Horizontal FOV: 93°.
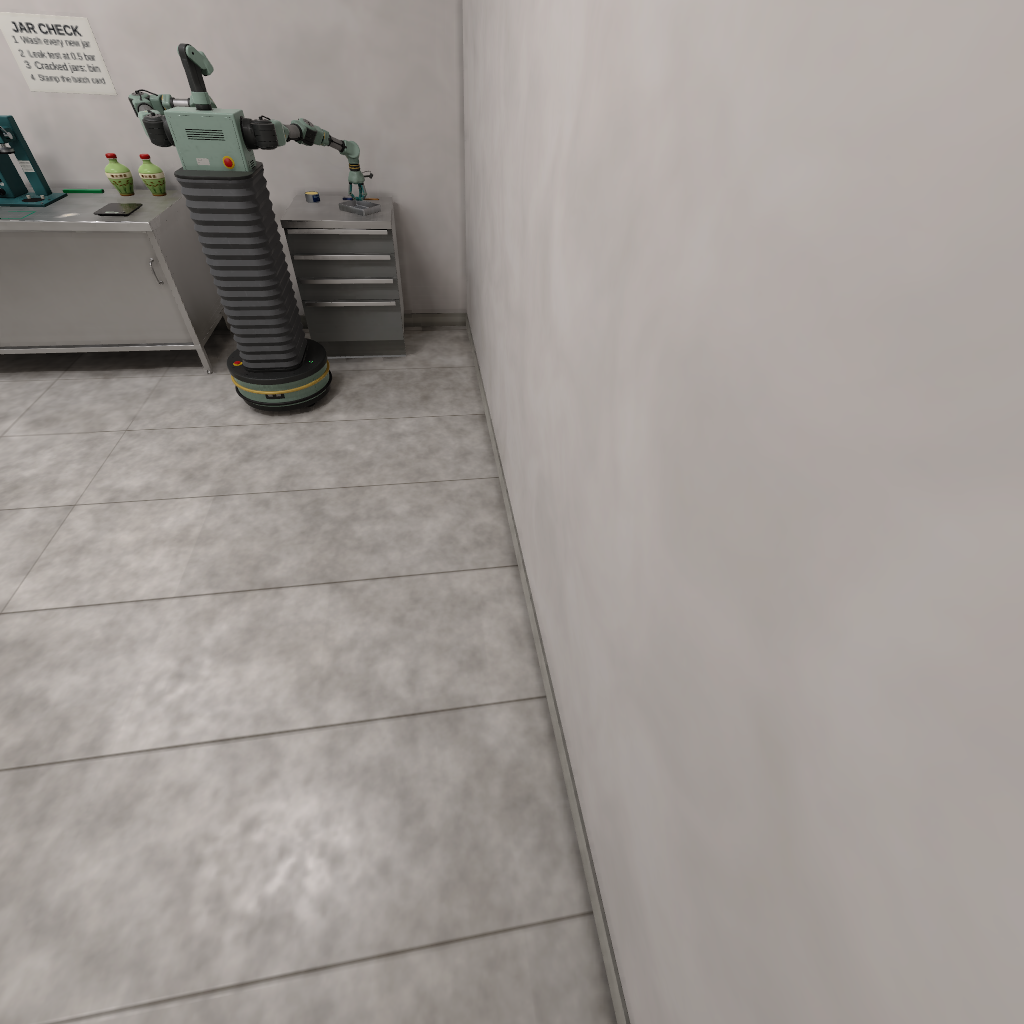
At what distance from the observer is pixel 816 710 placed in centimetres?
45.7

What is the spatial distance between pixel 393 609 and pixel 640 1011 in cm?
135.7

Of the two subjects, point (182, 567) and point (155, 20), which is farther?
point (155, 20)

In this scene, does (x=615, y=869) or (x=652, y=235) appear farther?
(x=615, y=869)

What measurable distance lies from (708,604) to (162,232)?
340.8cm

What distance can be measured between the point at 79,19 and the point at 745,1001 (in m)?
4.385

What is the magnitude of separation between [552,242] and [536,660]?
1.368 metres

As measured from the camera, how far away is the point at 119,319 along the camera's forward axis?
2.866 meters

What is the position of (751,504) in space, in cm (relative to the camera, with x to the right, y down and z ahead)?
(26.0, -0.8, 52.9)

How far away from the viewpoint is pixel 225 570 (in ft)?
6.697

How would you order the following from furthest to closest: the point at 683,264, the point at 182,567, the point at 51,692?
the point at 182,567 > the point at 51,692 > the point at 683,264

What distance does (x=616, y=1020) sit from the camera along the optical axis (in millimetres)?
1158

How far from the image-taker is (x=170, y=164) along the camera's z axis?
2.910 metres

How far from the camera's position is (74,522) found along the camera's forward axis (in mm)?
2189

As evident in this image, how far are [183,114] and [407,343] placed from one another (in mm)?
1728

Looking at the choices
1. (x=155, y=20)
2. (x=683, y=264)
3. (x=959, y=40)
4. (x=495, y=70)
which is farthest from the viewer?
(x=155, y=20)

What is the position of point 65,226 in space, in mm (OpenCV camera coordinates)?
(-2270, -1452, 2476)

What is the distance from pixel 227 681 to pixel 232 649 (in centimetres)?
12.7

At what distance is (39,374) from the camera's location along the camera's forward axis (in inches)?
119.97

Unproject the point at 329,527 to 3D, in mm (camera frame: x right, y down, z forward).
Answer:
(-841, 71, 2245)

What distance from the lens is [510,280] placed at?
1.851m

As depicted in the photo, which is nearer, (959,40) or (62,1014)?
(959,40)

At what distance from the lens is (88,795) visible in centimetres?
143.4
